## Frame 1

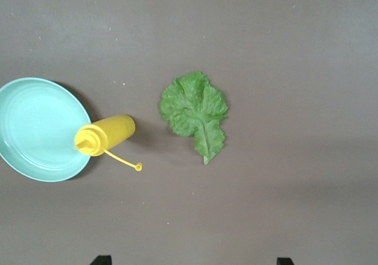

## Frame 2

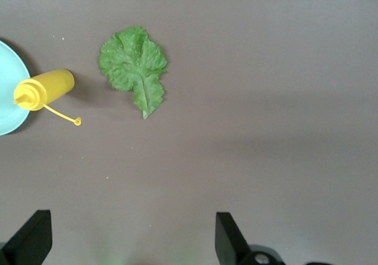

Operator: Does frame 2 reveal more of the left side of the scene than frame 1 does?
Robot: no
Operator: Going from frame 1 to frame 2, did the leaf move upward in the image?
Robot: yes
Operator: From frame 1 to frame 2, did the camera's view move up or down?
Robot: down
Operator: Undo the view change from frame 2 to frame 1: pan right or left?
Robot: right
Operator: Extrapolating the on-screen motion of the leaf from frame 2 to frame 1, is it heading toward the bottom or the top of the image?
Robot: the bottom
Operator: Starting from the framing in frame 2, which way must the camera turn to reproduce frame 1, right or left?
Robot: left
